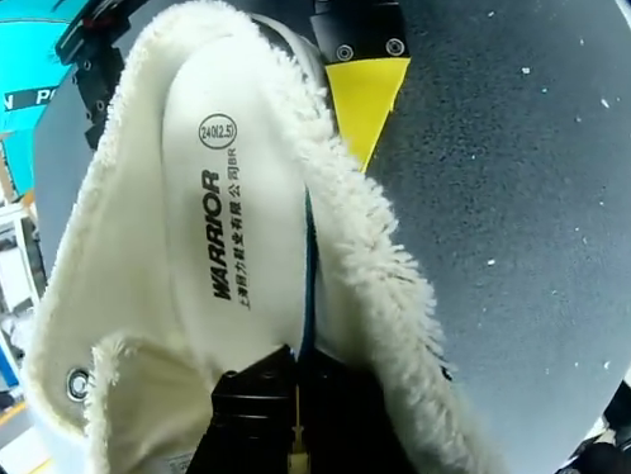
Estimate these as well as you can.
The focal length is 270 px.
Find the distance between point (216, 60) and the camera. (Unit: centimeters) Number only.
6.6
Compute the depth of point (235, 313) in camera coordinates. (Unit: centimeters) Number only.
9.2
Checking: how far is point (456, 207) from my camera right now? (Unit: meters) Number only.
0.082
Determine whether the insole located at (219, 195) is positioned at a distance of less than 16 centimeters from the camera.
Yes
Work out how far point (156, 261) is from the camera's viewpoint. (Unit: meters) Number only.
0.087
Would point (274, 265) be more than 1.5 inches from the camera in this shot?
Yes
